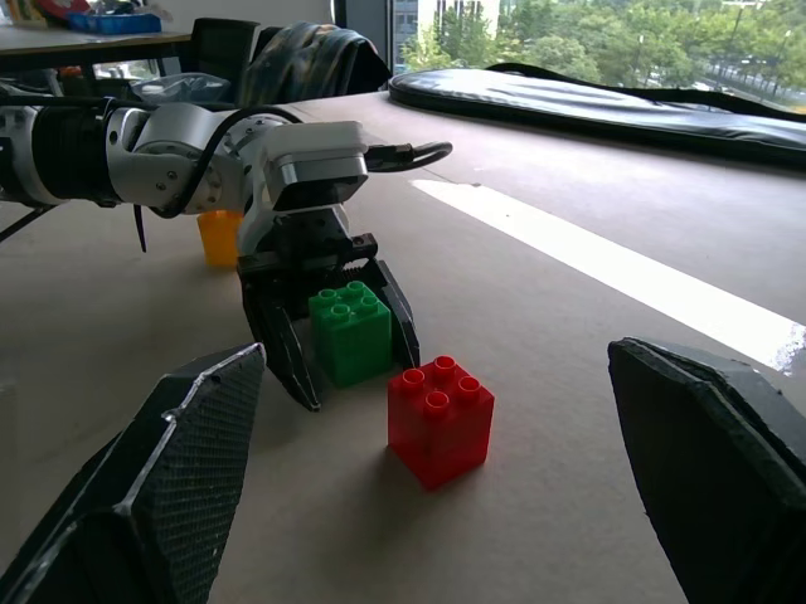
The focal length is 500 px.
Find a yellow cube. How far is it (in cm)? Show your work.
Pixel: (221, 237)
Opposite edges: (213, 268), (220, 210)
Span in the image = √((220 − 213)² + (268 − 210)²) = 58 px
True span ≈ 4.2 cm
Distance from the camera = focal length × true span ÷ span in the image = 500 × 4.2 ÷ 58 = 36.2 cm
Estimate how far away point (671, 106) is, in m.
0.66
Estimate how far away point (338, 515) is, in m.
0.18
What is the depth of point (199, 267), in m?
0.34
